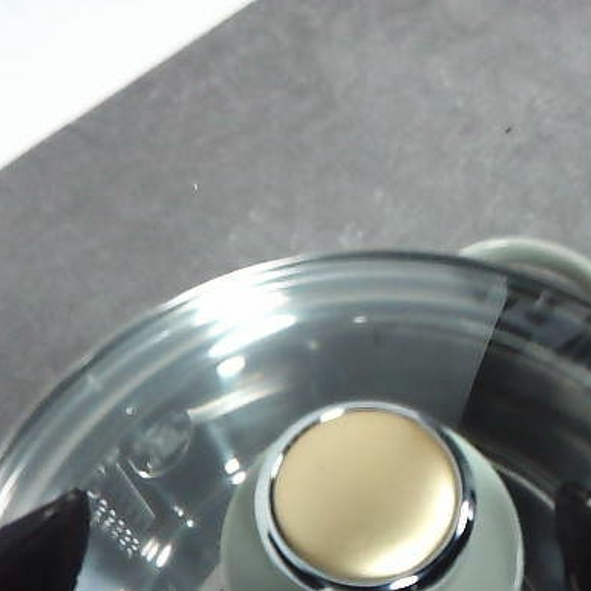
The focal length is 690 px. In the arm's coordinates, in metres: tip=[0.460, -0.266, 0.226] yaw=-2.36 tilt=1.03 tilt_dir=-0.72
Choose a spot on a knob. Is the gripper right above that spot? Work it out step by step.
Knob: pixel (366, 507)
Spot straight below the gripper: (330, 534)
Gap right in the image ~ 0.008 m
Gap up in the image ~ 0.006 m
Image right, in the arm's axes = (cos(yaw), sin(yaw)) = (cos(-2.36), sin(-2.36)) = (-0.710, -0.704)
Image up, in the arm's axes = (-sin(yaw), cos(yaw)) = (0.704, -0.710)
Move = gap right * image right + gap up * image up = 0.008 * (-0.710, -0.704) + 0.006 * (0.704, -0.710) = (-0.001, -0.010) m
New position = tip + move = (0.460, -0.266) + (-0.001, -0.010) = (0.459, -0.276) m
Distance to move = sqrt((-0.001)**2 + (-0.010)**2) = 0.010 m
Lined up (within 0.02 m)? 0.010 < 0.02, so yes
